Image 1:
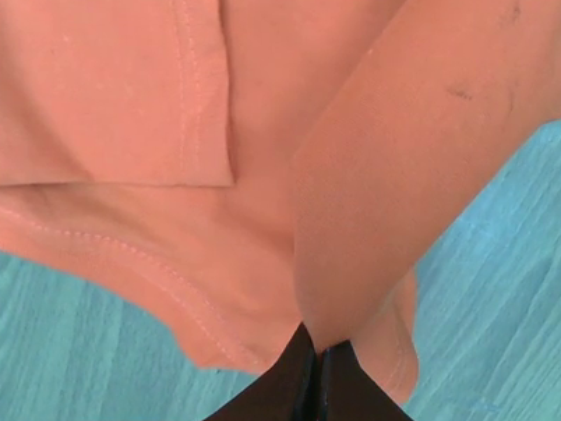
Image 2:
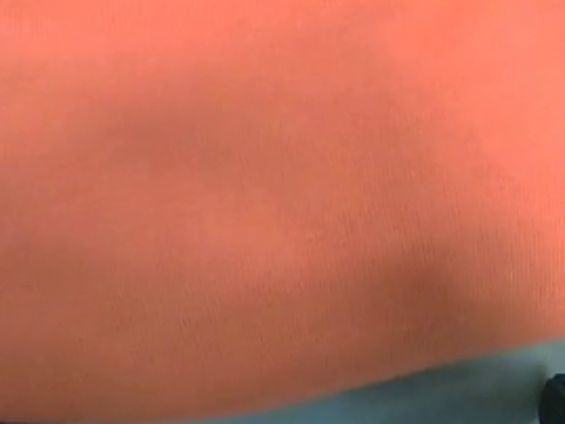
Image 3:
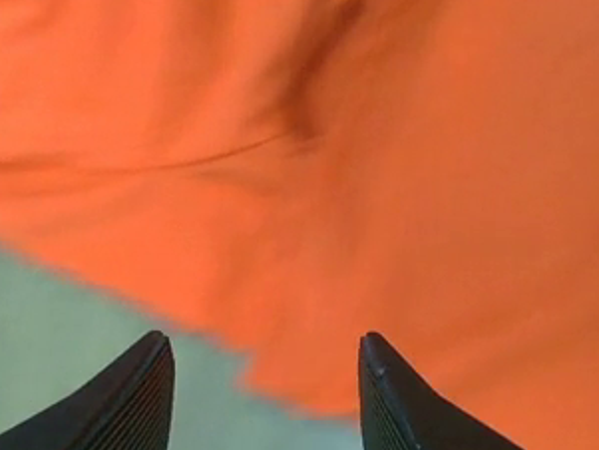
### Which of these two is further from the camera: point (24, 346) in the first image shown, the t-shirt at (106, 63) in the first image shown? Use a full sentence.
Of point (24, 346) in the first image shown and the t-shirt at (106, 63) in the first image shown, the one with the larger depth is point (24, 346) in the first image shown.

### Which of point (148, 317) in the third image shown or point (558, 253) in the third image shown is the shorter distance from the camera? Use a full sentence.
Depth-wise, of point (148, 317) in the third image shown and point (558, 253) in the third image shown, the nearer is point (558, 253) in the third image shown.

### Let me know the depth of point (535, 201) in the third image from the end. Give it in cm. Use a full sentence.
Point (535, 201) in the third image from the end lies at roughly 19.7 cm from the camera.

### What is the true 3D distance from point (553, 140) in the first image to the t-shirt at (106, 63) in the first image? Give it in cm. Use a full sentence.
Measured in 3D, the distance from point (553, 140) in the first image to the t-shirt at (106, 63) in the first image is 16.1 cm.

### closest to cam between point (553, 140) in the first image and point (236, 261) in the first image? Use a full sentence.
Of point (553, 140) in the first image and point (236, 261) in the first image, the lower depth value goes to point (553, 140) in the first image.

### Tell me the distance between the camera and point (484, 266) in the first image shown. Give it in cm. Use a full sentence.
Looking through the camera, point (484, 266) in the first image shown is about 21.0 cm away.

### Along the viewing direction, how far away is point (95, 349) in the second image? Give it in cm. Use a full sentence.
The scene depth at point (95, 349) in the second image is 14.8 cm.

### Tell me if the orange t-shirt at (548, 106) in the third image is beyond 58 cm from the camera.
no

